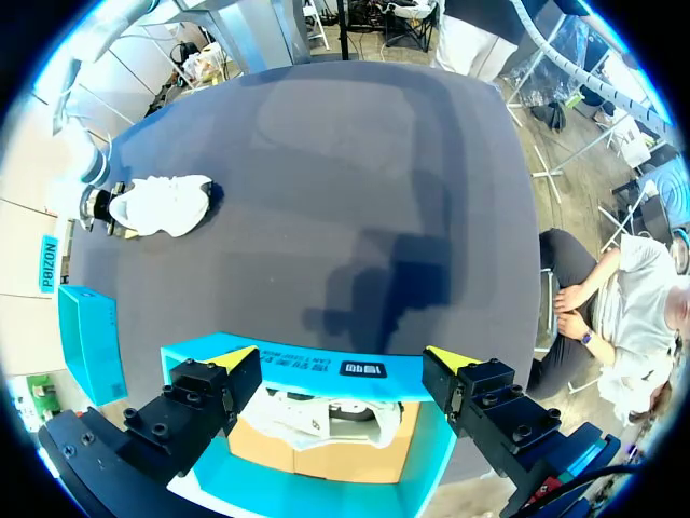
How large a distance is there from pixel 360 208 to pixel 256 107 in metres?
0.35

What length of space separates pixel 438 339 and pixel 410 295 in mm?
86

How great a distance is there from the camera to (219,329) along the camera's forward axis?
13.93 inches

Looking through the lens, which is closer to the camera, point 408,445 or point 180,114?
point 408,445

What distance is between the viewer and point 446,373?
8.2cm

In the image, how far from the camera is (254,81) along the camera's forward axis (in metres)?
0.41

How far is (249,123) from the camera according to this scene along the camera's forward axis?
1.298ft

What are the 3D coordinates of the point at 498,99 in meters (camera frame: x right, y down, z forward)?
(0.398, -0.421, 0.363)

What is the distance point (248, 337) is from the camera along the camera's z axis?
13.71 inches

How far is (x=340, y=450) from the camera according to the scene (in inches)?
12.09

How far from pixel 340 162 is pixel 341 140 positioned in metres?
0.05

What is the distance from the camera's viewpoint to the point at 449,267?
335 mm

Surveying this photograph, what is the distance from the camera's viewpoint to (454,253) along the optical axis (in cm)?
33.6

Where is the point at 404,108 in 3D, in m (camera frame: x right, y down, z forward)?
(0.125, -0.315, 0.372)

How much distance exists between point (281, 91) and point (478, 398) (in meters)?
0.59

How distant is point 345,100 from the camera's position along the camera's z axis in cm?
38.3

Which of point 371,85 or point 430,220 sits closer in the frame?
point 430,220

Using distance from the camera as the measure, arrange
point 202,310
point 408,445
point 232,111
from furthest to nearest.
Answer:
1. point 232,111
2. point 202,310
3. point 408,445

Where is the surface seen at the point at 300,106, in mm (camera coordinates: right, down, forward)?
(-90, -331, 390)

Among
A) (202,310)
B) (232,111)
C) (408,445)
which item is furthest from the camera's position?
(232,111)

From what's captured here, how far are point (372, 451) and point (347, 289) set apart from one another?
11.86 inches

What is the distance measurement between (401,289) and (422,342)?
91mm

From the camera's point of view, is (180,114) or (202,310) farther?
(180,114)
